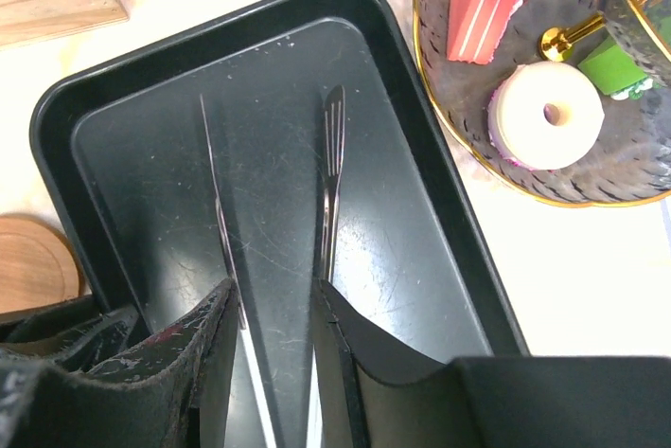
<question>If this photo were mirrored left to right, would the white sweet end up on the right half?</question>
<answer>no</answer>
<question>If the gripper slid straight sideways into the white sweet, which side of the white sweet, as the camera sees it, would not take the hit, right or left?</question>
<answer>right</answer>
